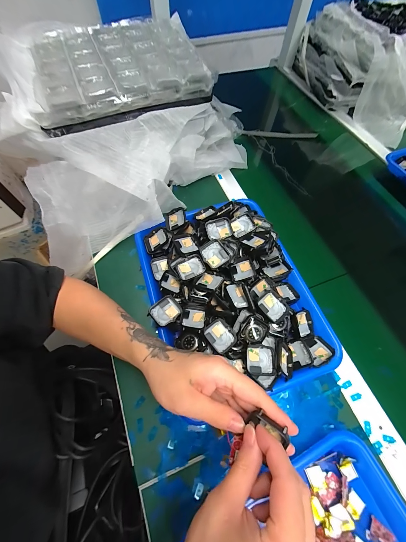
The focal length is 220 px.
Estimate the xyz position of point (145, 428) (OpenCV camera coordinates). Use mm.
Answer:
(-78, 213, 298)

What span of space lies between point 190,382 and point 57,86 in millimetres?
480

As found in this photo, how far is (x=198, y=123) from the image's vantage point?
0.396 meters

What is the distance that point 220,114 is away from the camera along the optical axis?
0.465m

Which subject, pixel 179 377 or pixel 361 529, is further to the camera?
pixel 361 529

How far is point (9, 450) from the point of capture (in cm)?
22.2

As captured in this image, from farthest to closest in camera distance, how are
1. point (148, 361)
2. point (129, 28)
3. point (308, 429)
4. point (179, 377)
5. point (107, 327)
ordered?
1. point (129, 28)
2. point (308, 429)
3. point (107, 327)
4. point (148, 361)
5. point (179, 377)

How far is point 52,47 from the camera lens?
0.416 meters

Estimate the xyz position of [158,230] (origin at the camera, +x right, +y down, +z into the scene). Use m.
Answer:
(-0.080, -0.073, 0.390)

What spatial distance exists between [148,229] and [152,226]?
11mm

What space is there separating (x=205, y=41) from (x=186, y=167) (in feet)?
3.747

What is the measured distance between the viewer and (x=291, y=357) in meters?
0.320

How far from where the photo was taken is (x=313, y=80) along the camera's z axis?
0.672m

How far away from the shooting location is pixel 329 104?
2.018 ft

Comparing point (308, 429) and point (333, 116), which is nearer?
point (308, 429)

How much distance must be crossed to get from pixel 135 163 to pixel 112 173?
39 millimetres

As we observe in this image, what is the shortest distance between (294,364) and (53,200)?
447mm

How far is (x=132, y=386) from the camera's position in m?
0.316

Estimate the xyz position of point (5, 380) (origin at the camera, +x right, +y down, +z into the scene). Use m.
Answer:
(-0.227, 0.126, 0.250)

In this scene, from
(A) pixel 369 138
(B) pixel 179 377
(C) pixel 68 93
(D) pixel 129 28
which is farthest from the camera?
(A) pixel 369 138

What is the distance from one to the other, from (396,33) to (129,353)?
87.4cm

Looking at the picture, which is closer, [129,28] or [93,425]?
[93,425]

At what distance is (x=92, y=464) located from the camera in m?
0.320
